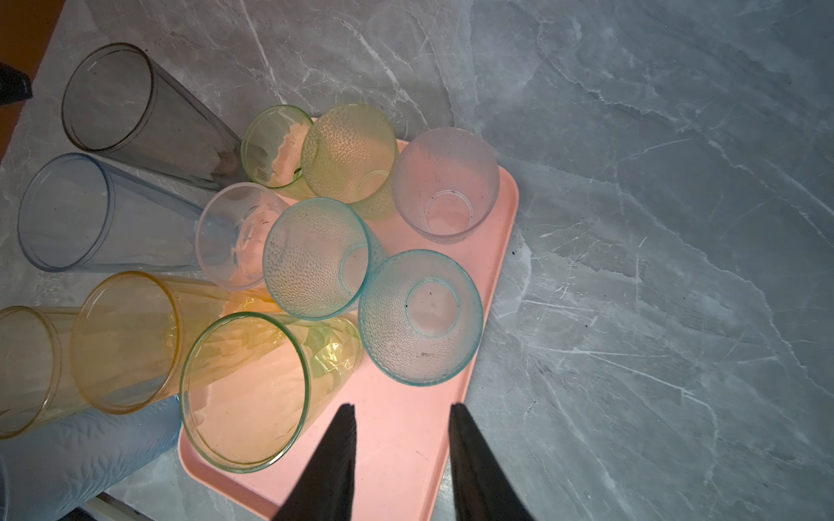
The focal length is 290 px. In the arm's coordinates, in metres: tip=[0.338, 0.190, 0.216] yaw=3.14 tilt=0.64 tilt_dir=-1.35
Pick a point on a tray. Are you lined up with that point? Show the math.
Tray: pixel (401, 413)
Where the gripper would land if lowered straight down: (432, 366)
Offset right in the image ≈ -0.042 m
Offset up in the image ≈ -0.063 m
Image right, in the arm's axes = (cos(yaw), sin(yaw)) = (cos(3.14), sin(3.14)) = (-1.000, 0.002)
Image up, in the arm's axes = (-sin(yaw), cos(yaw)) = (-0.002, -1.000)
Move = offset right × image right + offset up × image up = -0.042 × (-1.000, 0.002) + (-0.063) × (-0.002, -1.000) = (0.042, 0.063) m
New position = tip + move = (0.338, 0.190) + (0.042, 0.063) = (0.380, 0.253) m
Length of the move = √(0.042² + 0.063²) = 0.076 m
Lined up (within 0.02 m)? 0.076 ≥ 0.02, so no
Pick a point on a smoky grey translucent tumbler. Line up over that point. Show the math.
Smoky grey translucent tumbler: pixel (117, 107)
Where the gripper would land if lowered straight down: (432, 366)
Offset right in the image ≈ -0.273 m
Offset up in the image ≈ 0.192 m
Image right, in the arm's axes = (cos(yaw), sin(yaw)) = (cos(3.14), sin(3.14)) = (-1.000, 0.002)
Image up, in the arm's axes = (-sin(yaw), cos(yaw)) = (-0.002, -1.000)
Move = offset right × image right + offset up × image up = -0.273 × (-1.000, 0.002) + 0.192 × (-0.002, -1.000) = (0.273, -0.193) m
New position = tip + move = (0.338, 0.190) + (0.273, -0.193) = (0.611, -0.003) m
Length of the move = √(0.273² + (-0.193)²) = 0.334 m
Lined up before the move (within 0.02 m)? 0.334 ≥ 0.02, so no
